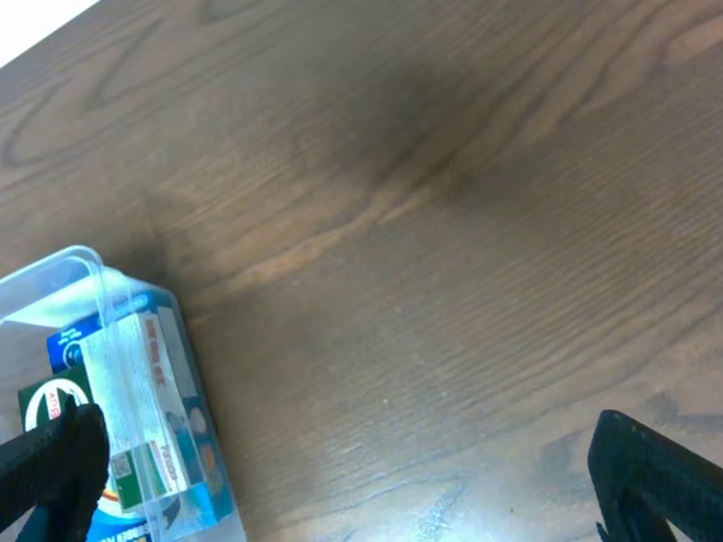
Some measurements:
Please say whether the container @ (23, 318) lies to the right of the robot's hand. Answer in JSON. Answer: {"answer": false}
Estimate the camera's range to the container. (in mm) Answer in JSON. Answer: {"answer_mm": 334}
